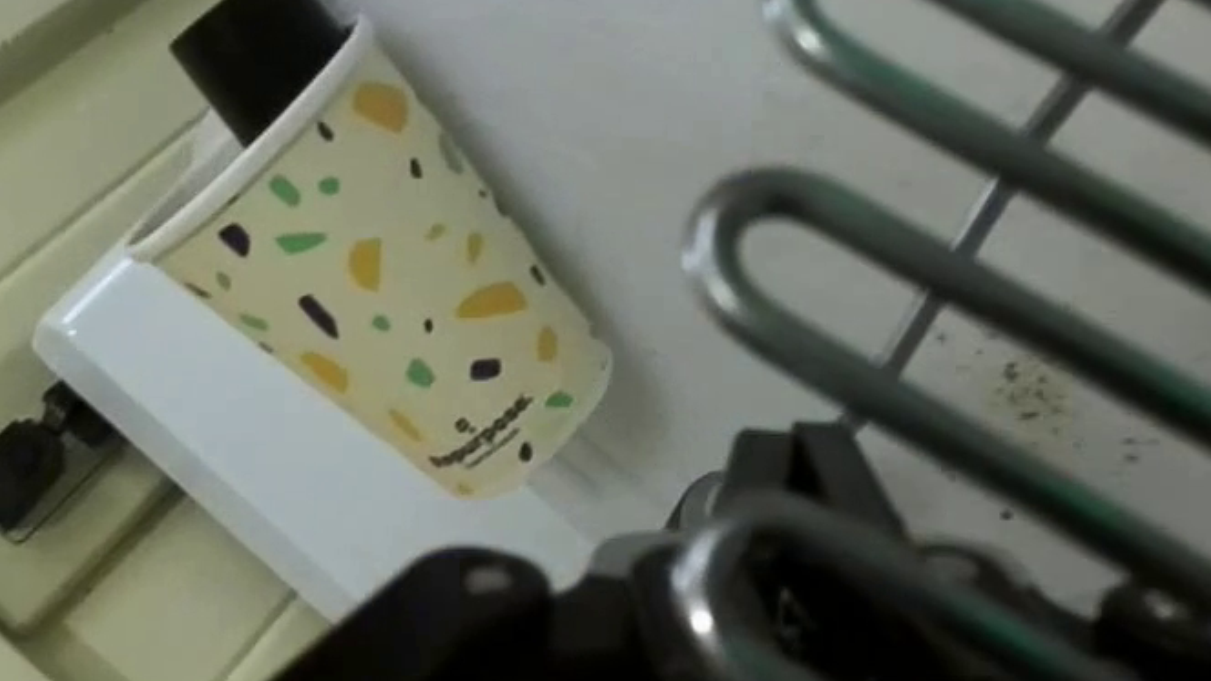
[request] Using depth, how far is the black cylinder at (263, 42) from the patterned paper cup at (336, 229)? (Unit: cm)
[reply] About 5.5 cm.
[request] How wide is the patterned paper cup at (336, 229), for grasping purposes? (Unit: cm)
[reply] About 6.5 cm.
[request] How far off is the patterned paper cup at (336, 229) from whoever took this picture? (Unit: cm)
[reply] About 30.7 cm.
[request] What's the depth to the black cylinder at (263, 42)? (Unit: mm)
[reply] About 326 mm.
